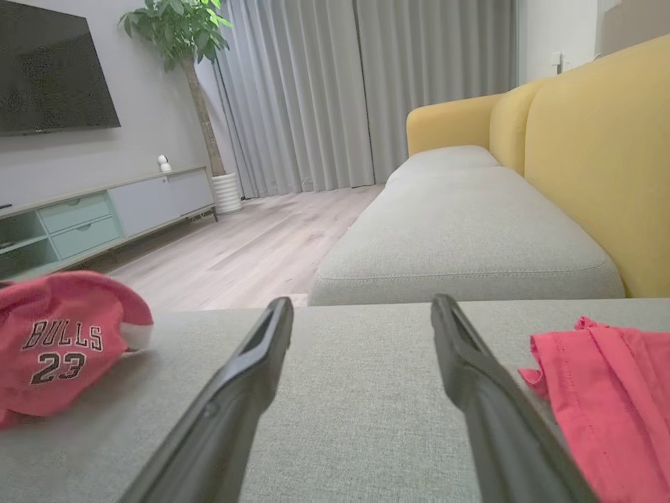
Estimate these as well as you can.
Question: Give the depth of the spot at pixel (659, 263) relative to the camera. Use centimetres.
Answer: 47.0 centimetres

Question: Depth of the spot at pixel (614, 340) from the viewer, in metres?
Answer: 0.212 metres

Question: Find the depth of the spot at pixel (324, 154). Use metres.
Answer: 3.909 metres

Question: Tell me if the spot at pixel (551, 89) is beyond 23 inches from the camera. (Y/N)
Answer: Y

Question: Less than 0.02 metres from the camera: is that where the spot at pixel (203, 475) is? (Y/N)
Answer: N

